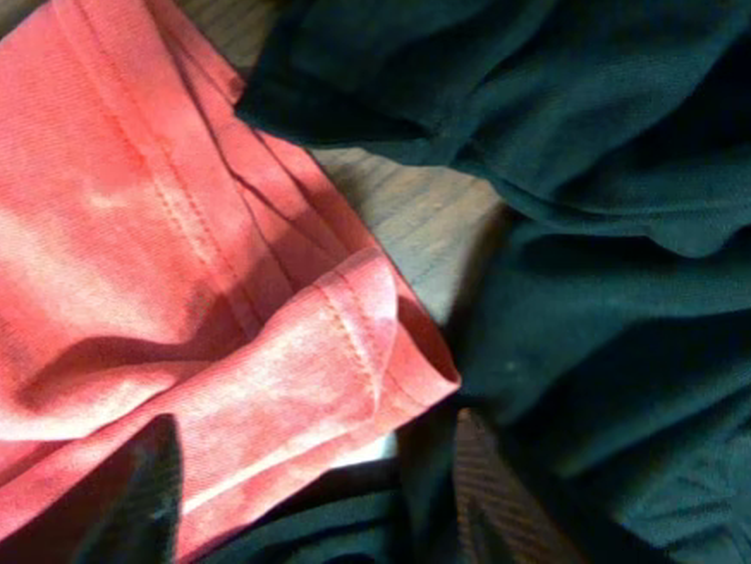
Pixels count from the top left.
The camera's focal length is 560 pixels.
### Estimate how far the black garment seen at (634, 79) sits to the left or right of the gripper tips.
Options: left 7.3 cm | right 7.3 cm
right 7.3 cm

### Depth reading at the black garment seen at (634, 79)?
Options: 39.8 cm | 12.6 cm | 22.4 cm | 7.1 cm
12.6 cm

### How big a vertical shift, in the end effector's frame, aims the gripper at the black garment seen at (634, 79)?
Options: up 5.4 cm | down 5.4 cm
up 5.4 cm

